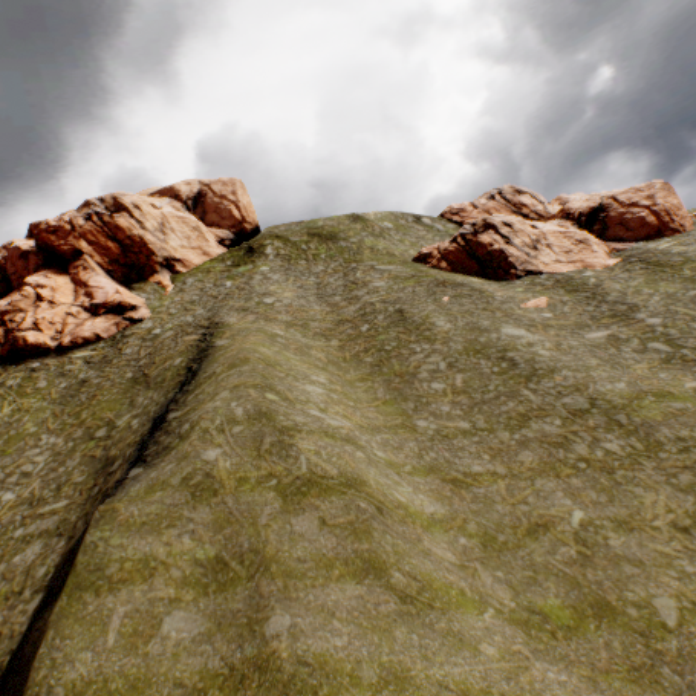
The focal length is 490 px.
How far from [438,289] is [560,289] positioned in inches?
375

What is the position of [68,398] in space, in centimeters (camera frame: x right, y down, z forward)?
(-2075, 361, 3672)

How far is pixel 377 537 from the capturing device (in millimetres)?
16159

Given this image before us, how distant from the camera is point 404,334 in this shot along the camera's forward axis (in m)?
34.1

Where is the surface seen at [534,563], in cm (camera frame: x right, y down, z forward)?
(620, 708, 1669)

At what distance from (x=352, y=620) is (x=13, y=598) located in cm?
1636

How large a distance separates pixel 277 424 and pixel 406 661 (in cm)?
1055

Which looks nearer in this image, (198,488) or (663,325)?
(198,488)

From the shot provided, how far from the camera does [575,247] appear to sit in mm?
44135

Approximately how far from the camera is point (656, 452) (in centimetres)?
2048

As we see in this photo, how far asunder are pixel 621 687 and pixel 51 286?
2037 inches

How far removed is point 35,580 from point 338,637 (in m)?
15.9

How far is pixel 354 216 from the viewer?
64.6 meters

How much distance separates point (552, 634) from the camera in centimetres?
1436

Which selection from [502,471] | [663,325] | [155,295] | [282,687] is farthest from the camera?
[155,295]

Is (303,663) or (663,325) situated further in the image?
(663,325)

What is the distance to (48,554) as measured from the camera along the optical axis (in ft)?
75.3

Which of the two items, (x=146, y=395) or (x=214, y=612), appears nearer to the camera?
(x=214, y=612)

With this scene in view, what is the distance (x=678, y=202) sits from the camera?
146 feet

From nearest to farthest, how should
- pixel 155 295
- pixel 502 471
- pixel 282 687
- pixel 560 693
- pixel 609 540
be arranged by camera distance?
pixel 282 687, pixel 560 693, pixel 609 540, pixel 502 471, pixel 155 295

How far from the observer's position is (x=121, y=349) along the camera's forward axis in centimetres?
4178

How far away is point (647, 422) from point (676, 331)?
1022 cm

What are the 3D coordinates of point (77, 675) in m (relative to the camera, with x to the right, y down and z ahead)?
(-6.71, 8.06, 12.72)
